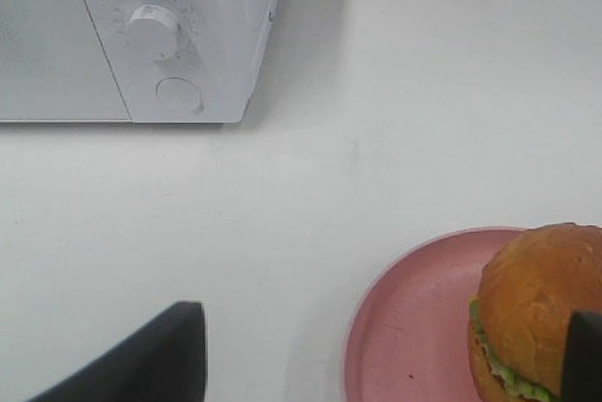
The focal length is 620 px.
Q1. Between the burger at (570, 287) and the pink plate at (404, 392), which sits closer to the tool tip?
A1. The burger

